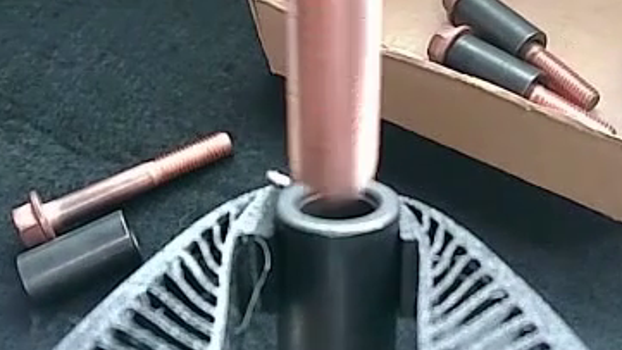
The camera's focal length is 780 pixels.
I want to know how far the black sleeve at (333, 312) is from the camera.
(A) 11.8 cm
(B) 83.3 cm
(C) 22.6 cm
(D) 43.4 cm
A

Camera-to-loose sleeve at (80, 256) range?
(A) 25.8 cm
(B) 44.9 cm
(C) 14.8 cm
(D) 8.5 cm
A

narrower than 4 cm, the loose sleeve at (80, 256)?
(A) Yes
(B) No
A

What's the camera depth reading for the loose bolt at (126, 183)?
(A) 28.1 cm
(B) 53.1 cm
A

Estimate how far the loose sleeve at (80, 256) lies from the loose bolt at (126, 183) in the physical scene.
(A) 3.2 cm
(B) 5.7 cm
A

